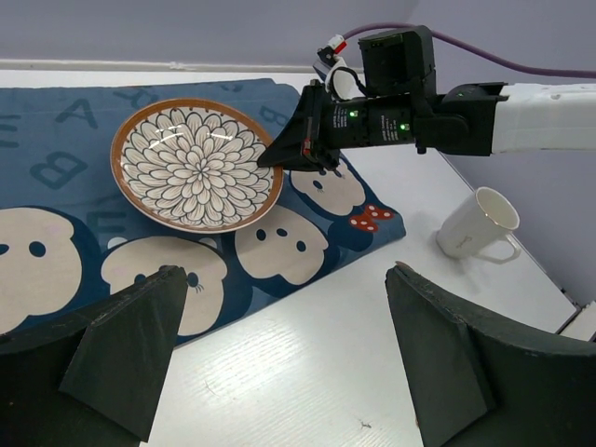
A card covers exactly one half of the image, right or left. Which half must it be if the white mug is showing? left
Should someone behind the camera, looking the same way, grab the plate at pixel (197, 166) with their right or left hand if they want to reach across their body? right
Would it be wrong to say the white mug is in the left half of the picture? yes
